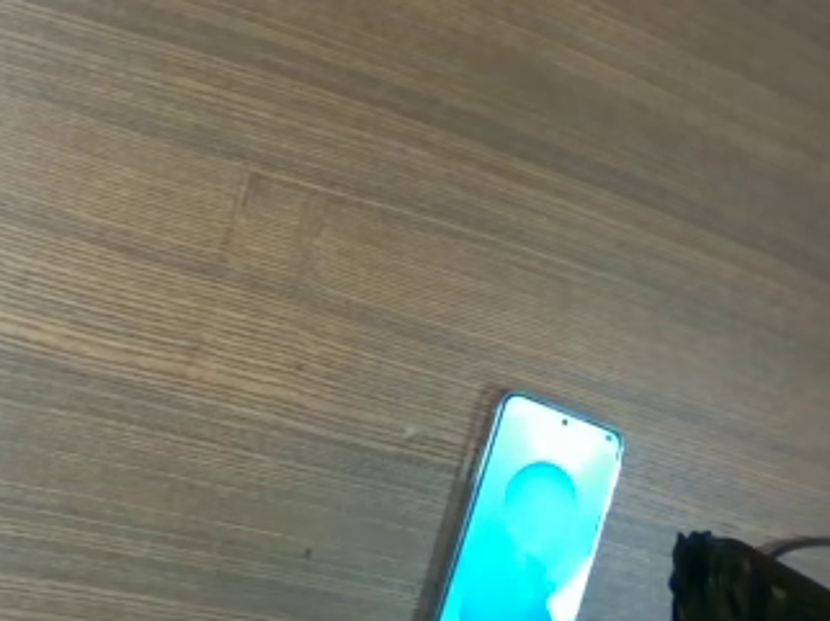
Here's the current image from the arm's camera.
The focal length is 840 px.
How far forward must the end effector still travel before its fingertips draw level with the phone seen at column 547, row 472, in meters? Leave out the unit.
0.242
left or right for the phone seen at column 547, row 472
right
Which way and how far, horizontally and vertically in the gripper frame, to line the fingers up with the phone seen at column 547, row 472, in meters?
0.116 to the right / 0.181 down
